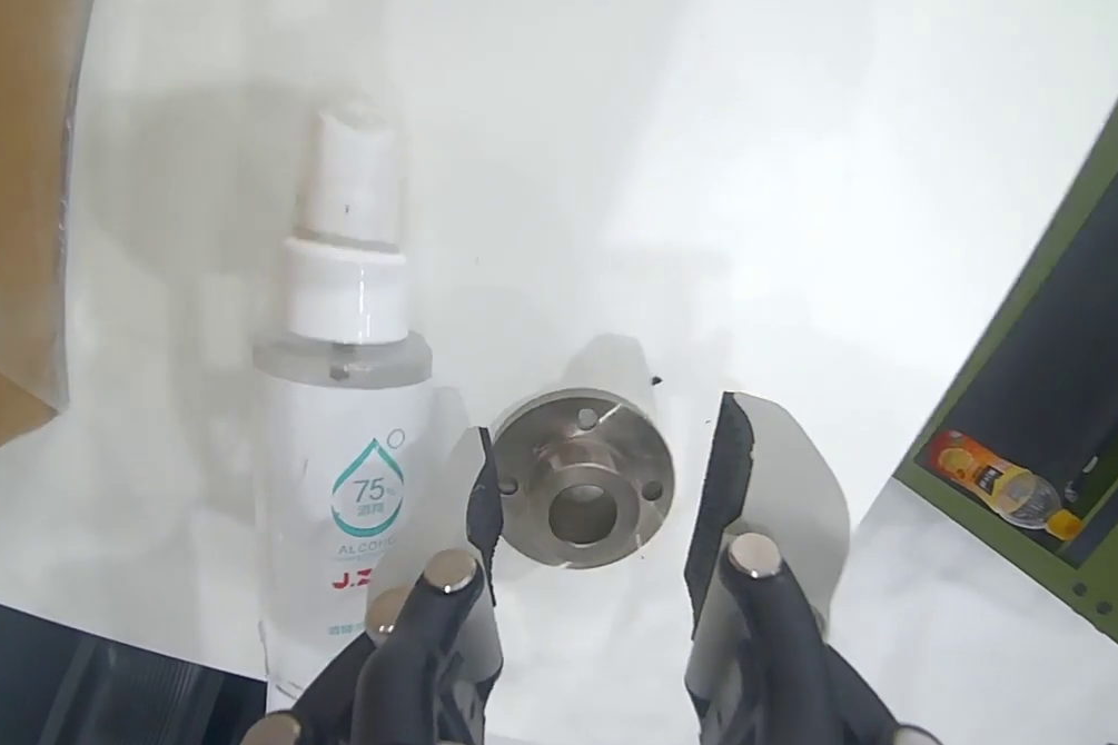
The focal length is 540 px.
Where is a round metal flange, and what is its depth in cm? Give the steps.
Position in the image: (584, 494)
Edge pixels: (575, 389), (595, 566)
Apparent span = √((595 - 575)² + (566 - 389)²) = 178 px
Real span ≈ 5.2 cm
Distance from the camera = focal length · real span / apparent span = 540 · 5.2 / 178 = 15.8 cm
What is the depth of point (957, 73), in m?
0.128
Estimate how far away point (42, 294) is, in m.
0.126
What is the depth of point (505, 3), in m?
0.117
